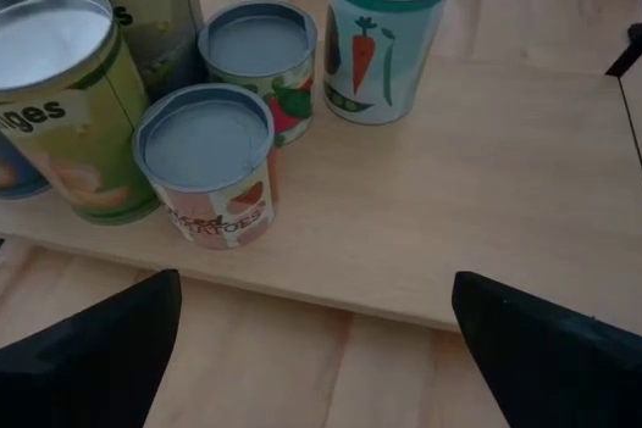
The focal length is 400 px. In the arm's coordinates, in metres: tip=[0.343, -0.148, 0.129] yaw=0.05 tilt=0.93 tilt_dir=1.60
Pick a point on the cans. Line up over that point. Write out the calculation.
Cans: pixel (205, 159)
Going straight down, the gripper lands at: (301, 387)
Offset right in the picture ≈ -0.047 m
Offset up in the picture ≈ 0.080 m
Picture right, in the arm's axes = (cos(yaw), sin(yaw)) = (cos(0.05), sin(0.05)) = (0.999, 0.050)
Picture up, in the arm's axes = (-sin(yaw), cos(yaw)) = (-0.050, 0.999)
Move = offset right * picture right + offset up * picture up = -0.047 * (0.999, 0.050) + 0.080 * (-0.050, 0.999) = (-0.051, 0.078) m
Goal = tip + move = (0.343, -0.148) + (-0.051, 0.078) = (0.292, -0.070) m
Length of the move = sqrt((-0.051)^2 + 0.078^2) = 0.093 m
Lined up before the move (within 0.02 m)? 0.093 >= 0.02, so no
